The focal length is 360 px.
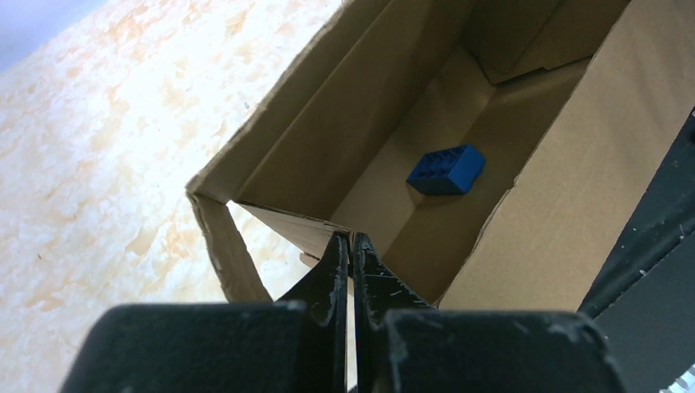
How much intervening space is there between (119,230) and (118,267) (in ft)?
0.14

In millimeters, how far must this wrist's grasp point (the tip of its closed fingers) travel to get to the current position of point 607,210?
110

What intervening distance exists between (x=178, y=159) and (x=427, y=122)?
11.19 inches

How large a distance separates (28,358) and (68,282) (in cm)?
7.6

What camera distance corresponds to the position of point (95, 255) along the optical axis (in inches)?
14.94

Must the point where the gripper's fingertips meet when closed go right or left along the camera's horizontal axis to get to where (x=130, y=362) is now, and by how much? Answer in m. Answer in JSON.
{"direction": "left", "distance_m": 0.019}

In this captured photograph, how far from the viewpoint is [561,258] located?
0.14m

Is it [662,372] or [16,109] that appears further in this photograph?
[16,109]

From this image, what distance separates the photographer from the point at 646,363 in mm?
233

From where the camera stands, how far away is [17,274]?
1.289ft

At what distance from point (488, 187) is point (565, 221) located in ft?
0.40

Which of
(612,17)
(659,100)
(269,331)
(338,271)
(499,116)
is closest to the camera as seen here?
(269,331)

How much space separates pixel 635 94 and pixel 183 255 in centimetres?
37.2

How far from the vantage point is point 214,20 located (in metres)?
0.50

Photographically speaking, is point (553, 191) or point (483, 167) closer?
point (553, 191)

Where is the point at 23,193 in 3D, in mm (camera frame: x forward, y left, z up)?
(444, 419, 4)

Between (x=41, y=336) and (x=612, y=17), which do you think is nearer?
(x=612, y=17)

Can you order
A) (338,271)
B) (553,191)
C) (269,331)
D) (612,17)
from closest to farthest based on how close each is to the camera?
(269,331), (338,271), (553,191), (612,17)

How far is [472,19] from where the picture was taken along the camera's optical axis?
1.000 ft

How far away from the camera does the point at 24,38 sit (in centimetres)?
57.5

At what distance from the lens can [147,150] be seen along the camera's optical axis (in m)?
0.42

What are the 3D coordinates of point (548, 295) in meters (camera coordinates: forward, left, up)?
(0.138, -0.077, -0.039)

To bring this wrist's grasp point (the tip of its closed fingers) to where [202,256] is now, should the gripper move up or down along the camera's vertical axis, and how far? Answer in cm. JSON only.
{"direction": "down", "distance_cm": 4.0}

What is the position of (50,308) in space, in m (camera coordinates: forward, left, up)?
(0.366, 0.317, -0.117)

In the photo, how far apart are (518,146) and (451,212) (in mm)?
70

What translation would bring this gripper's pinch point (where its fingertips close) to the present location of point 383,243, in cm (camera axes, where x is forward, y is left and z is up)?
(15.1, -2.5, -2.0)

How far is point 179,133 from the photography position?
424mm
